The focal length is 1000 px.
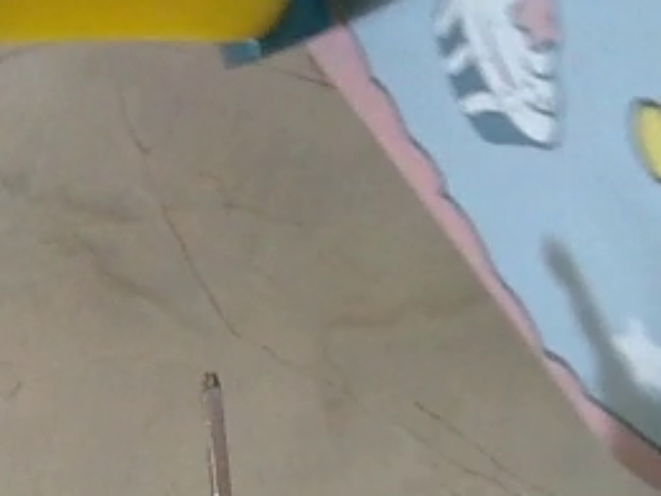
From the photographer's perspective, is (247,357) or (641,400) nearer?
(641,400)

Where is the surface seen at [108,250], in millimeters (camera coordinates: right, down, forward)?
(-45, 1, 199)

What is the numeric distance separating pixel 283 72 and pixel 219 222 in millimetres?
32

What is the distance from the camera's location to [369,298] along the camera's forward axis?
178 millimetres

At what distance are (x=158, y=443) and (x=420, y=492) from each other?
5.0cm

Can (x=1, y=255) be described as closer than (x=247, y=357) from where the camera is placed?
No

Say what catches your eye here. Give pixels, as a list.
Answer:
- key (222, 466)

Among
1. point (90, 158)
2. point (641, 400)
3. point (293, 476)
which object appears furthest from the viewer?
point (90, 158)

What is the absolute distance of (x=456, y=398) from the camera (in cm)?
16.9

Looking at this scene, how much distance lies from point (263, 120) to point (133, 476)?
2.86 inches

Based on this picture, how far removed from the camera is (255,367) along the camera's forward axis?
7.15 inches

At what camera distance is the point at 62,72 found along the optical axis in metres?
0.22

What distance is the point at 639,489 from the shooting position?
6.14 inches

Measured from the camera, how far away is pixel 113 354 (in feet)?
0.63

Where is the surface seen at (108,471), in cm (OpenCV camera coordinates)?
(-4.2, 4.2, 18.5)

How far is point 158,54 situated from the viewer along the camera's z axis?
20.9 cm

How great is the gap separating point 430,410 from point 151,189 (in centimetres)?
7.2

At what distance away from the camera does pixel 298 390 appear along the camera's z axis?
178mm
